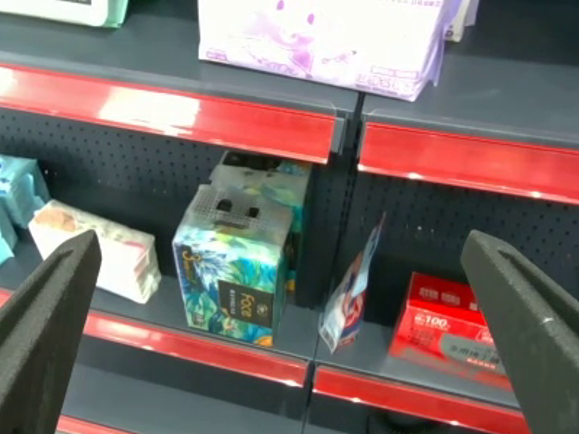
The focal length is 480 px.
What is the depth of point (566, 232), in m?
0.722
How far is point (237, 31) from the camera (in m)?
0.403
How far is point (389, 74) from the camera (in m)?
0.386
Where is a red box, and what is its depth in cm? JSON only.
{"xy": [441, 330], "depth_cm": 60.6}
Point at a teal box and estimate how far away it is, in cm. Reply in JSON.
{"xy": [228, 243], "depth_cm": 56.2}
